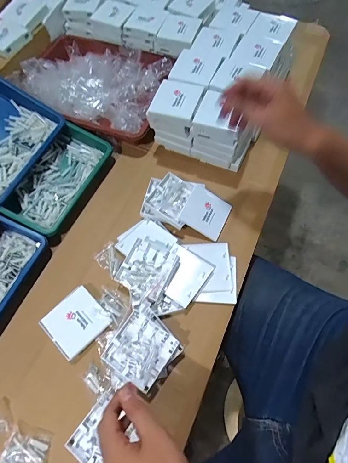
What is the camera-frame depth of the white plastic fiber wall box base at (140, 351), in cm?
45.0
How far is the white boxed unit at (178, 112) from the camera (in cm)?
58.1
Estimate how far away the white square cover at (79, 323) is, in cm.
48.6
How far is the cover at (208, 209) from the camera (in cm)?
56.1
